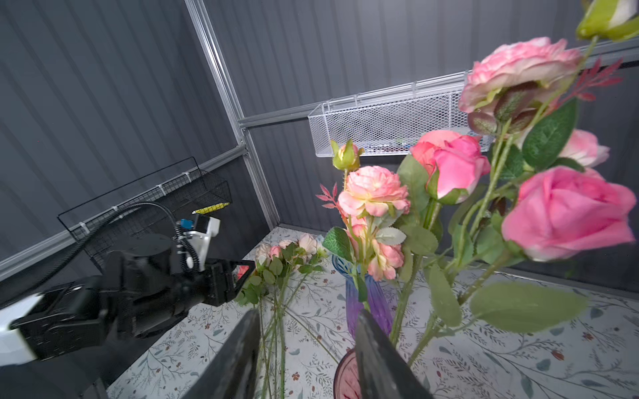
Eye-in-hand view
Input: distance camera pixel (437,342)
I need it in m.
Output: 0.480 m
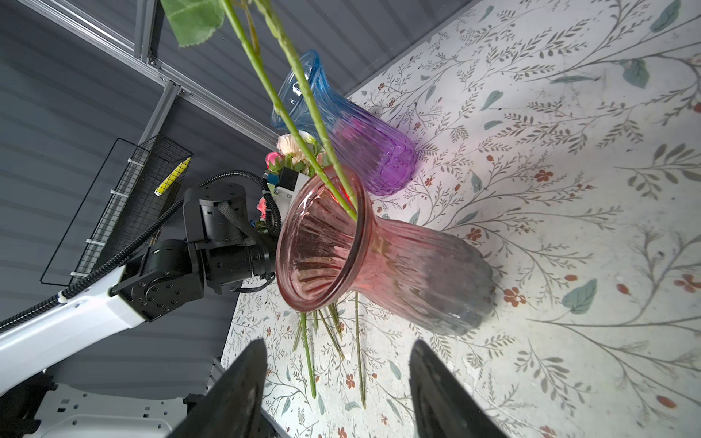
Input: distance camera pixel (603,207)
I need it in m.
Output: 0.224 m
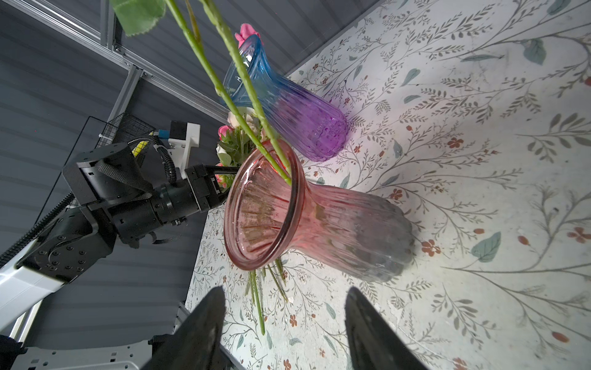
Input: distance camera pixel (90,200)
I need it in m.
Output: 0.259 m
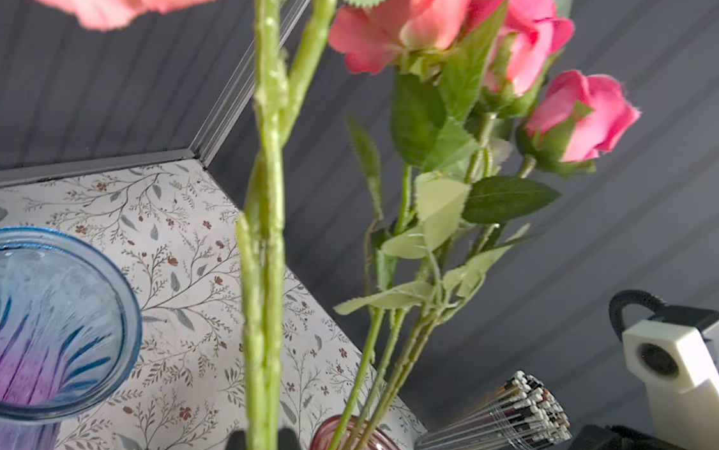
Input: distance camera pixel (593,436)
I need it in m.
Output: 0.331 m
